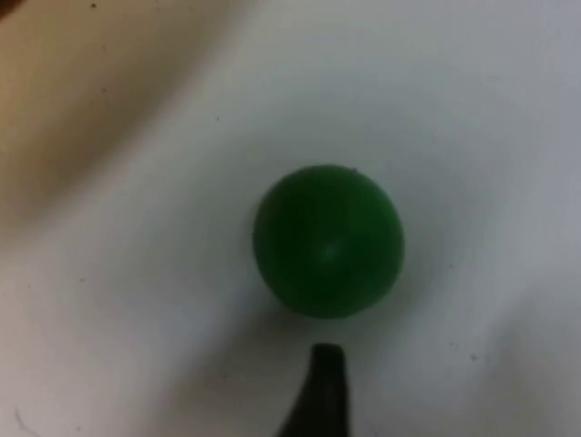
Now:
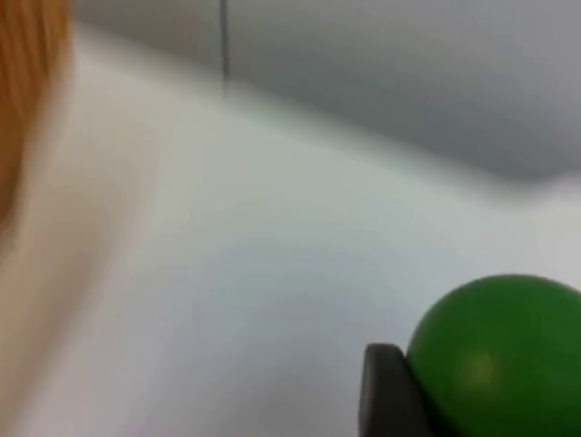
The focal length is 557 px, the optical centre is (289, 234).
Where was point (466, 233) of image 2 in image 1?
out of view
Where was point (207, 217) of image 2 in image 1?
out of view
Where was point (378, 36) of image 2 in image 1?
out of view
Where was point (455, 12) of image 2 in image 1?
out of view
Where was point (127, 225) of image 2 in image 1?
out of view
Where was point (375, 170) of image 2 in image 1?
out of view
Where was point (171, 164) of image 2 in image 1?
out of view
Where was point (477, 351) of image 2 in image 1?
moved
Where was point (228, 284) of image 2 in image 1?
out of view
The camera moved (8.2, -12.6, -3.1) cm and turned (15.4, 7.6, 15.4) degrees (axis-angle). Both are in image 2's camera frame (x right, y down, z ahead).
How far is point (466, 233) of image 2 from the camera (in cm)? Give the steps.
Match in image 1: out of view, so can't triangulate
Depth by eye ≈ 36.6 cm
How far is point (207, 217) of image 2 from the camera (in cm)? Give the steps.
Match in image 1: out of view, so can't triangulate
Depth by eye ≈ 35.5 cm
